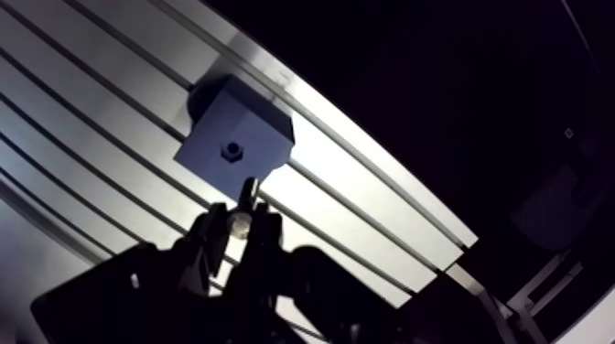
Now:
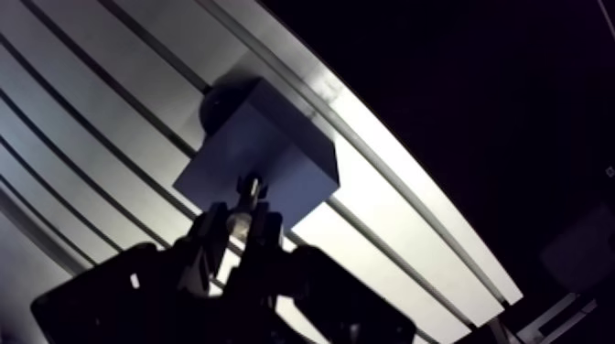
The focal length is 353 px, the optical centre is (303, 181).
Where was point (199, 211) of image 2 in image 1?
[191, 186]
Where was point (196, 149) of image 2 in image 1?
[186, 135]
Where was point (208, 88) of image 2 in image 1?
[191, 86]
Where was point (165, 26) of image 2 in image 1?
[154, 42]
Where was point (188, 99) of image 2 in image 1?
[176, 96]
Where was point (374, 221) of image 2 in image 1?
[333, 179]
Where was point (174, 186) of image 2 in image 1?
[171, 162]
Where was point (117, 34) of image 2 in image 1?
[115, 50]
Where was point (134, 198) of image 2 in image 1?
[137, 182]
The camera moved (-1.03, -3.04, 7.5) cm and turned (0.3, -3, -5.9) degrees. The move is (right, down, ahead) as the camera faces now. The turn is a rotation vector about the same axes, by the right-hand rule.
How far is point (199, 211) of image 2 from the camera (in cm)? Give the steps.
In image 1: (191, 186)
Lens distortion: small
Corrected for the turn = (191, 186) rotated by (-0.3, 3, 5.9) degrees = (211, 177)
Disparity in y = 177 − 211 = -34 px
Pixels from centre = 177 − 181 = -4 px
Depth = (focal length × move down − pixels from centre × move ahead) ÷ disparity = (353 × (-3.04) − (-4) × 7.5) ÷ (-34) = (-1073.12 − (-30)) ÷ (-34) = -1043.12 ÷ (-34) = 30.7 cm
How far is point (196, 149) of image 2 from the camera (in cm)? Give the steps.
In image 1: (186, 135)
Lens distortion: too large to triangulate
Depth ≈ 27.3 cm
